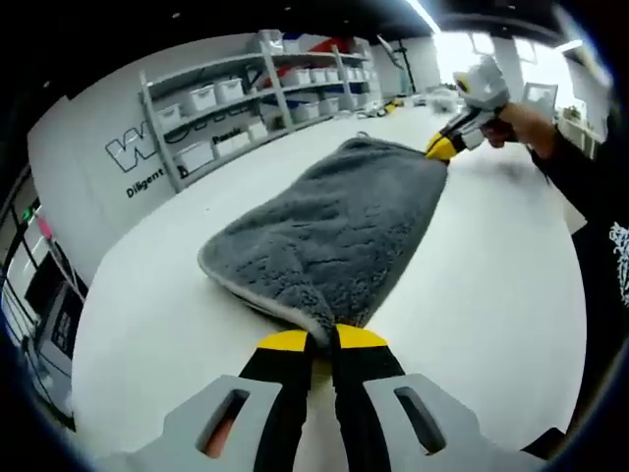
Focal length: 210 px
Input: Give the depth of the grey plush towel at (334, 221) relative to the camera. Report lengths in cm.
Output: 18.6cm
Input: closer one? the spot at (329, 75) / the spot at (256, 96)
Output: the spot at (256, 96)
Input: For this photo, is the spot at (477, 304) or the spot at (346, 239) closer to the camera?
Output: the spot at (477, 304)
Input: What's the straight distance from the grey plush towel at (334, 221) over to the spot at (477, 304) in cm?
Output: 13.7cm
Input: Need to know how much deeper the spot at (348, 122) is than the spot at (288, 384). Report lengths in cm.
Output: 95.4cm
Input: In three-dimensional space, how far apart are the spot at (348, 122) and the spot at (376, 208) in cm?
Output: 101.7cm
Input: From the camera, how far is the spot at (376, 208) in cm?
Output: 19.3cm
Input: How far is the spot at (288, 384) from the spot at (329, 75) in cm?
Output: 379.4cm
